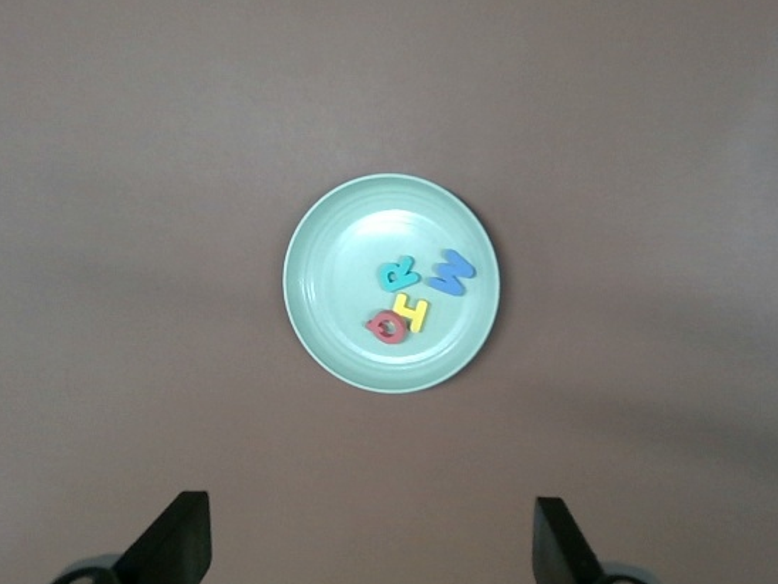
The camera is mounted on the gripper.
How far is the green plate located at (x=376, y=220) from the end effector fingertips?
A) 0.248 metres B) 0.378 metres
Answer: B)
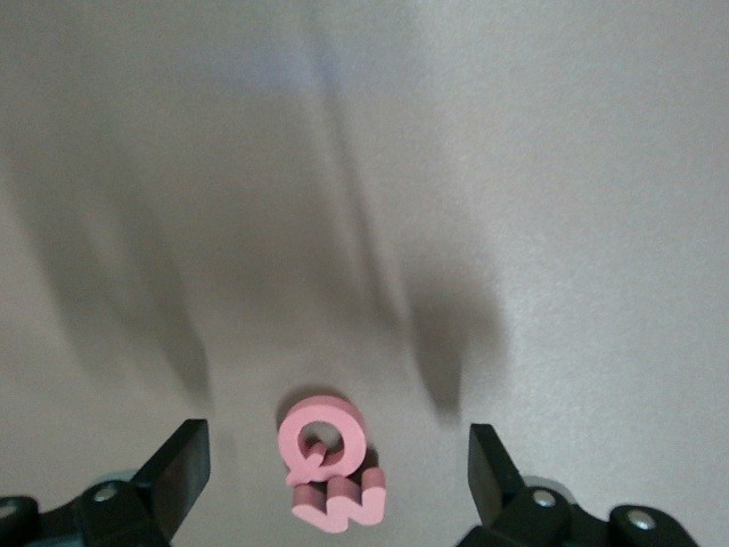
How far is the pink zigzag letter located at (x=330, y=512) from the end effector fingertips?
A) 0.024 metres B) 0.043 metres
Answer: A)
